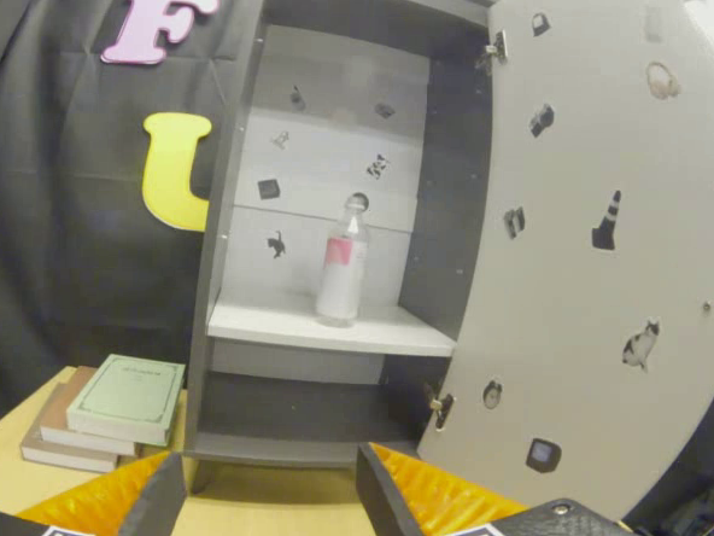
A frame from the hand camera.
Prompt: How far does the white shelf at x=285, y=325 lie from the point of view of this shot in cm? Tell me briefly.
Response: About 51.2 cm.

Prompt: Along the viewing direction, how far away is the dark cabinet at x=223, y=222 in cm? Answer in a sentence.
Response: I'd estimate 45.8 cm.

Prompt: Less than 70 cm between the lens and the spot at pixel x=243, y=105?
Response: Yep

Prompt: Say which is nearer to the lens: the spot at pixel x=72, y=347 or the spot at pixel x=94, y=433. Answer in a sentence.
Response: Pretty sure it's the spot at pixel x=94, y=433.

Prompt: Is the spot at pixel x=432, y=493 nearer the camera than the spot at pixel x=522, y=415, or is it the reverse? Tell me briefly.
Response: The spot at pixel x=432, y=493, it seems.

